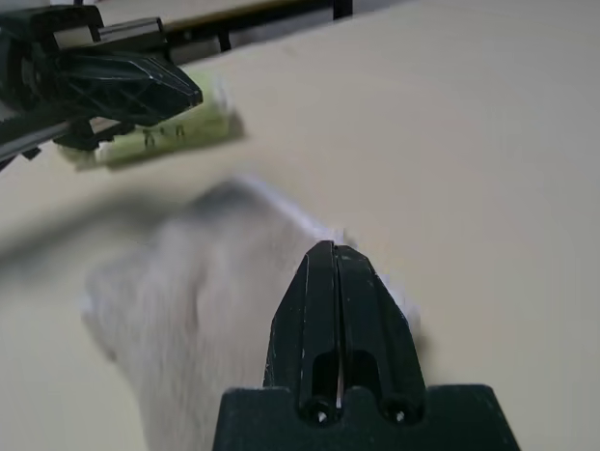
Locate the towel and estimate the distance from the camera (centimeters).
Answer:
(200, 286), 22.4 centimeters

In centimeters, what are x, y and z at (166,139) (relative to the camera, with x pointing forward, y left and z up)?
(36.4, 12.8, 8.3)

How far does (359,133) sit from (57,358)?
0.301 m

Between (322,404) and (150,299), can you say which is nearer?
(322,404)

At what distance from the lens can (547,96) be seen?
40.8 cm

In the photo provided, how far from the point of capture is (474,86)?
1.457ft

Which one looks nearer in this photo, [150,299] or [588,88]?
[150,299]

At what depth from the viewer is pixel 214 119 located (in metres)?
0.372

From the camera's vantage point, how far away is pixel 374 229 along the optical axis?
256 mm

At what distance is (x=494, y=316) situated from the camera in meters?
0.196

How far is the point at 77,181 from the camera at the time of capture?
0.340 m

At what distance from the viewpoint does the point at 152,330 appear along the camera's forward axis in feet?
0.672

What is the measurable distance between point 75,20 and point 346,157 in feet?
0.711

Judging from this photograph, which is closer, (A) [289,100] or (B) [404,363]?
(B) [404,363]

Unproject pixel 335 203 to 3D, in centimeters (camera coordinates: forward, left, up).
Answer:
(28.2, -2.6, 1.6)

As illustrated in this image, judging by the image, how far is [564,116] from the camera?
0.368 meters

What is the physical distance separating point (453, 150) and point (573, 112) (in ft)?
0.480

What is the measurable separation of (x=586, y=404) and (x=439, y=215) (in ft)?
0.440
